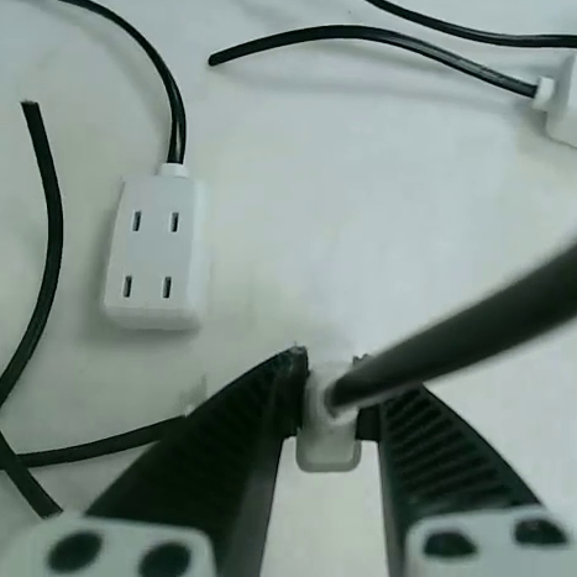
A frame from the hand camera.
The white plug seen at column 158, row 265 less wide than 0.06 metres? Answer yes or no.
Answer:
yes
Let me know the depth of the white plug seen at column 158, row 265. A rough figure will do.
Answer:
17 centimetres, roughly.
